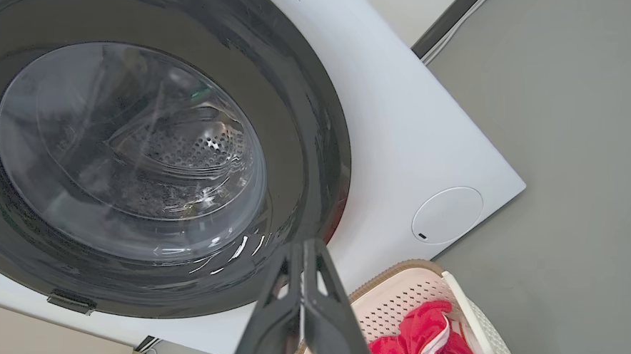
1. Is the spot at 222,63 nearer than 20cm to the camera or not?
no
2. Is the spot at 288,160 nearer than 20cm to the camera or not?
no
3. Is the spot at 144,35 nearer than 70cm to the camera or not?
yes
